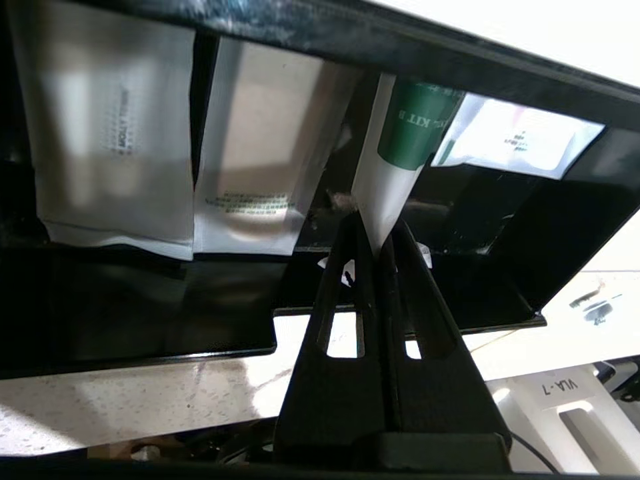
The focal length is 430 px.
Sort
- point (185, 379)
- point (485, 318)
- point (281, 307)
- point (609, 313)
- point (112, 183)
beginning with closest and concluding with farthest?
point (112, 183) → point (281, 307) → point (485, 318) → point (185, 379) → point (609, 313)

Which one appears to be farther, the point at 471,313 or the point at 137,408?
the point at 137,408

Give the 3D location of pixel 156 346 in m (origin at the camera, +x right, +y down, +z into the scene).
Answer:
(-0.046, 0.030, 0.125)

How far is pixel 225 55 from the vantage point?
10.5 cm

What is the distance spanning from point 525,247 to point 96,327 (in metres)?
0.173

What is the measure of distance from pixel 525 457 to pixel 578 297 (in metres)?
0.248

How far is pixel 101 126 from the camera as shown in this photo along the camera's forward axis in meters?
0.102

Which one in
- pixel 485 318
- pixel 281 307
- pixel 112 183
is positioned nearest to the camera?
pixel 112 183

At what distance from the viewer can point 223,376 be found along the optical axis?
9.72 inches

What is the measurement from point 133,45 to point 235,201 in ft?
0.180

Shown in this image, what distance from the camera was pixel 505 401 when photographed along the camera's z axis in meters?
0.505

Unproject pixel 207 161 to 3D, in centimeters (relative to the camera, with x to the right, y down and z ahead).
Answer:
(-3.1, -2.2, 12.4)

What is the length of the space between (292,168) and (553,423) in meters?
0.510

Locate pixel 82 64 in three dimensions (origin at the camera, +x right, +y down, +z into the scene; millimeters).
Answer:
(-49, -37, 93)

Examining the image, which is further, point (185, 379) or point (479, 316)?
point (185, 379)

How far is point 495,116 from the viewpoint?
0.141 meters

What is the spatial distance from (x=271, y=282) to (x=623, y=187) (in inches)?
5.33

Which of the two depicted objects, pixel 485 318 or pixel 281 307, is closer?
pixel 281 307

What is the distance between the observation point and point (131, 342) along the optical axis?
0.123 m

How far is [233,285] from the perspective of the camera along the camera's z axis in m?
0.149

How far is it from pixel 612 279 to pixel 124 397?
35.8cm

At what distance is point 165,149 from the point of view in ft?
0.366

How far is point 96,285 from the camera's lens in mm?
133
